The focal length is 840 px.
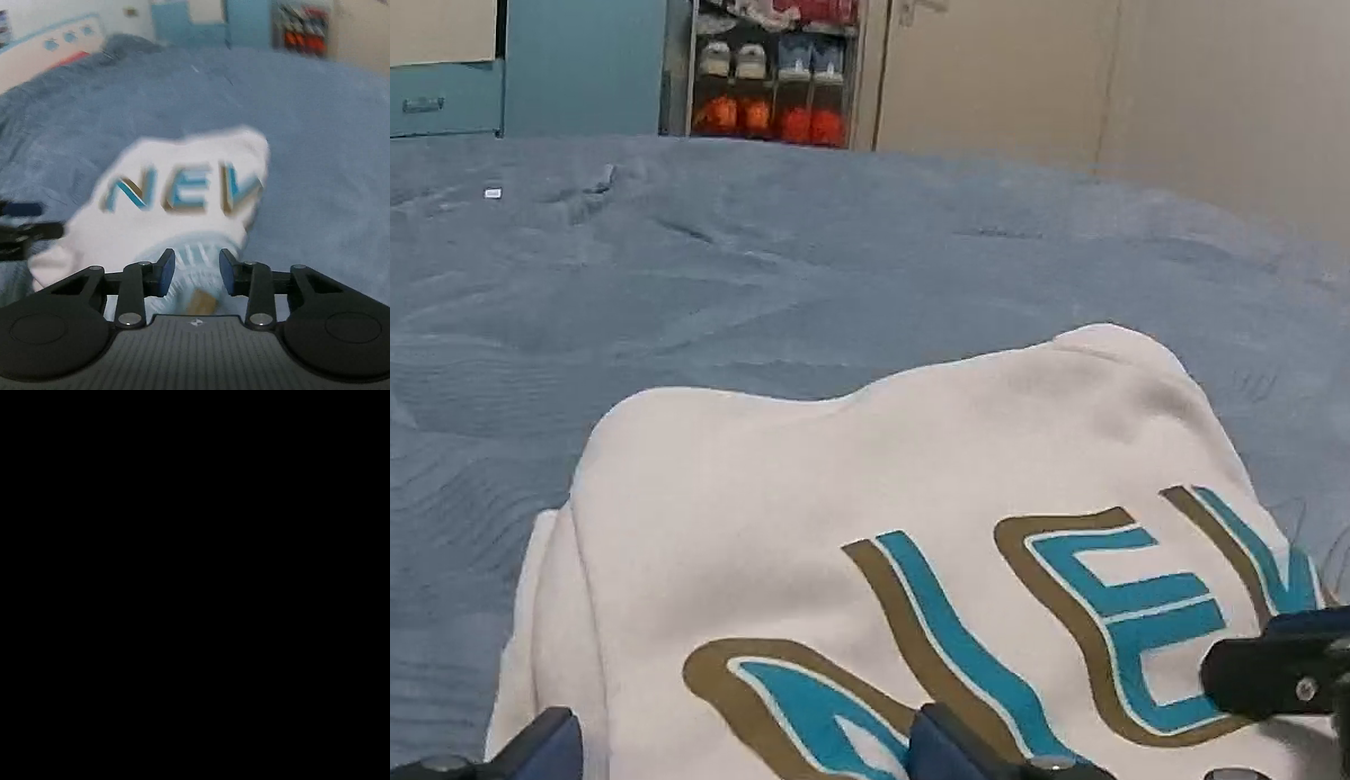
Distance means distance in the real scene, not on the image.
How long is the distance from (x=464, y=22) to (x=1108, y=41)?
2.613m

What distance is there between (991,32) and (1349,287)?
283.0cm

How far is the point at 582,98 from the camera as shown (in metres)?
2.334

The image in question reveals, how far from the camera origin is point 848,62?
305.9cm

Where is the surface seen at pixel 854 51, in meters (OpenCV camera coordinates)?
(-0.021, -1.296, 3.055)

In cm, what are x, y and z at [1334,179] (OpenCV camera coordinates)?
(144.3, -69.8, 228.3)

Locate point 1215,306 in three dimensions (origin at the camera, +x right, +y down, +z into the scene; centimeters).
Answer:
(27.3, -7.4, 63.1)

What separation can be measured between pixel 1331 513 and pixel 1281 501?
0.028 metres

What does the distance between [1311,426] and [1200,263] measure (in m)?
0.401

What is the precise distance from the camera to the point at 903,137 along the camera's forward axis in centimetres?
338.6

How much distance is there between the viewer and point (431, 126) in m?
2.199

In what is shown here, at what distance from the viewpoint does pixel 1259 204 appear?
265.0cm

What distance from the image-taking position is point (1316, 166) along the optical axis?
2361 mm

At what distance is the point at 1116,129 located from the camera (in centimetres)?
352.7

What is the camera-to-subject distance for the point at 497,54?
2.196 meters

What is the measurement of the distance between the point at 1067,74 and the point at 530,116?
226.5 cm

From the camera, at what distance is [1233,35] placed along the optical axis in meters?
2.719
